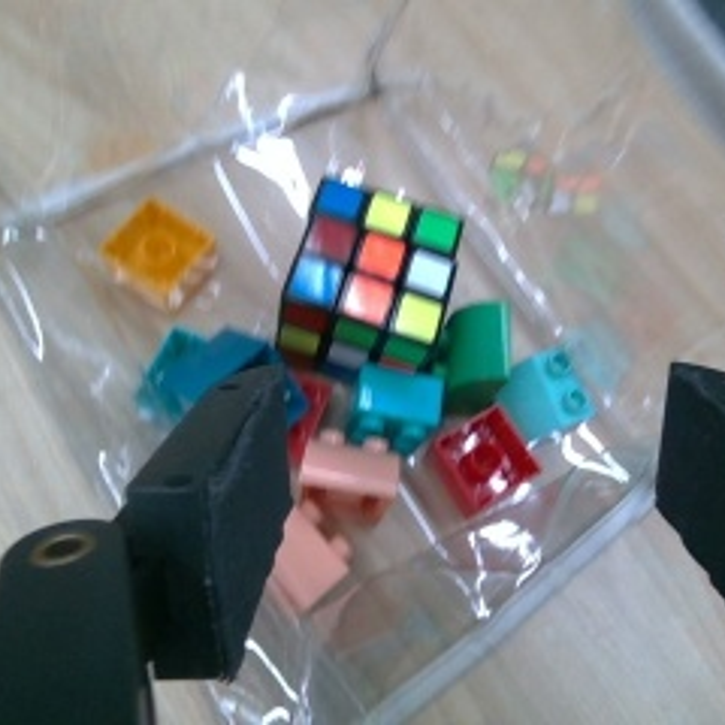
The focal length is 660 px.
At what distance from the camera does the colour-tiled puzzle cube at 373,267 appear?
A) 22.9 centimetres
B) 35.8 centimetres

A

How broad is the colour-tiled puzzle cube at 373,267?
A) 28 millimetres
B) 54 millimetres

B

